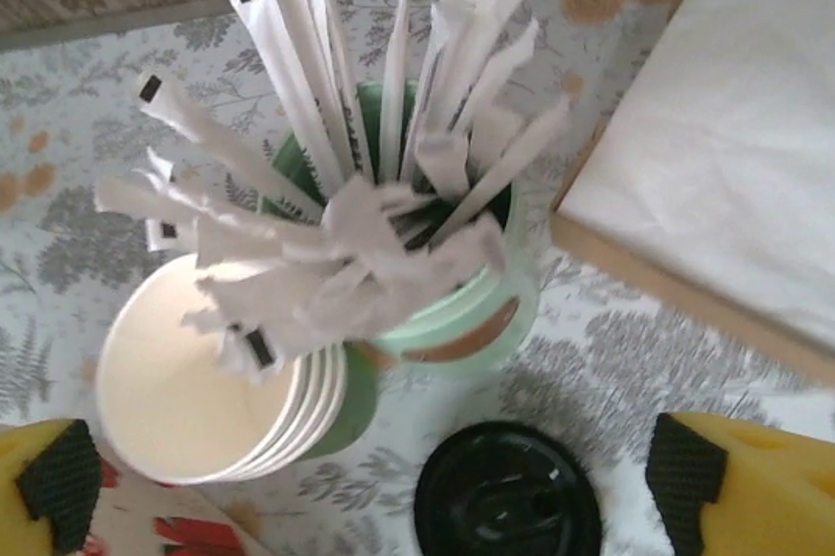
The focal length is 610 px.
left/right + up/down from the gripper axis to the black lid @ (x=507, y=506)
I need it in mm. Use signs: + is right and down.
71, 193
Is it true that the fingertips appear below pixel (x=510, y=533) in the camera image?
no
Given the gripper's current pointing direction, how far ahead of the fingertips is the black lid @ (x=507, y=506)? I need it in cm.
14.5
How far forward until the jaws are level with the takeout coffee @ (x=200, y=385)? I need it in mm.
122
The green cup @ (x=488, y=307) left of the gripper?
no
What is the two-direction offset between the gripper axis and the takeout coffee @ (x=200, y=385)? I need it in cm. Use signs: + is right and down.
-6.7, 9.3
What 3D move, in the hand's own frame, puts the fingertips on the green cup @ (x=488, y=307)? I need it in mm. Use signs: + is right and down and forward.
48, 66, 136
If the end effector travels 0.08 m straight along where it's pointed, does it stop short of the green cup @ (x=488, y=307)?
yes
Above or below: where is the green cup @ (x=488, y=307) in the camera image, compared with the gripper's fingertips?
above
